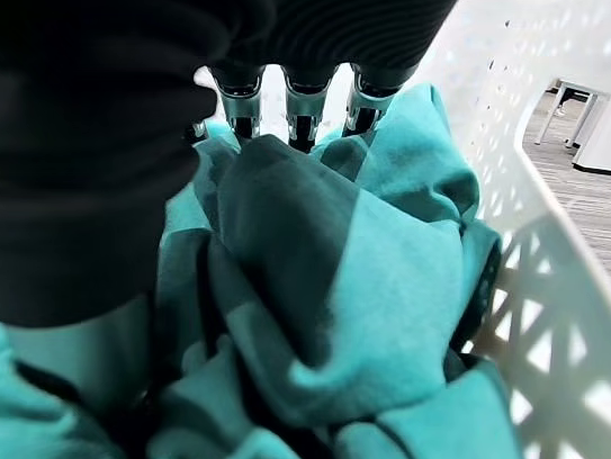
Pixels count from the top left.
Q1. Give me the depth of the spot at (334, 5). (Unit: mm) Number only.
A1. 75

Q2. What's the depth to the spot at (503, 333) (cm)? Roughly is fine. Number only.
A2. 14

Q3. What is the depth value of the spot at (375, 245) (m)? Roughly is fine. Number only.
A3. 0.09

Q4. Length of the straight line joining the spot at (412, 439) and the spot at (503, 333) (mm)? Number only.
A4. 92

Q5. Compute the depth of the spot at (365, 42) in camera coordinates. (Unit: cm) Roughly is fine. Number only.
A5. 9

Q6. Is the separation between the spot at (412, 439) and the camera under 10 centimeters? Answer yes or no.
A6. Yes.

